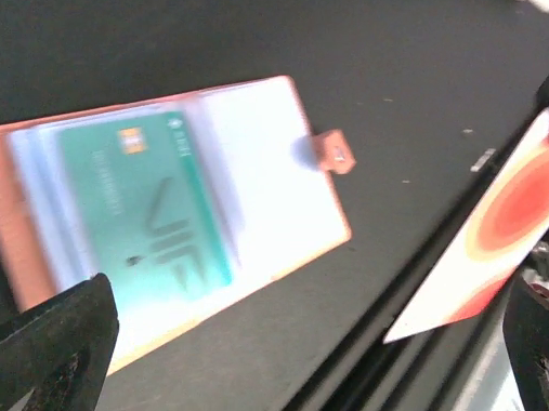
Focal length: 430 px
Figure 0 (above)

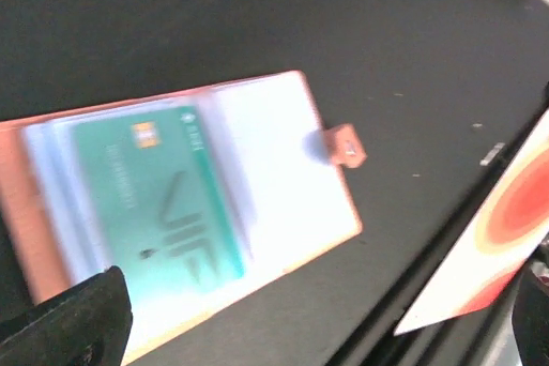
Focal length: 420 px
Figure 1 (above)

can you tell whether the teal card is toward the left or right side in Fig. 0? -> left
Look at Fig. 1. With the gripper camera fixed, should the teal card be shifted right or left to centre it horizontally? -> right
